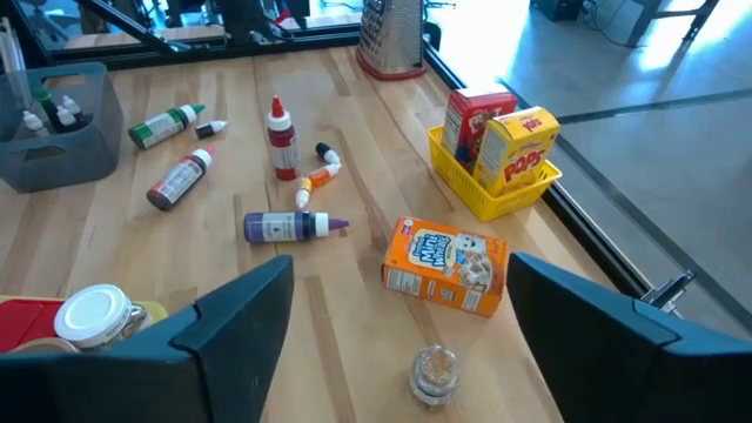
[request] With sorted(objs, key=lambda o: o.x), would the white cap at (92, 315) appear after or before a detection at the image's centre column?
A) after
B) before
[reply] B
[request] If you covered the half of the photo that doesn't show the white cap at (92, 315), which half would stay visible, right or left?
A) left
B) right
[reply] A
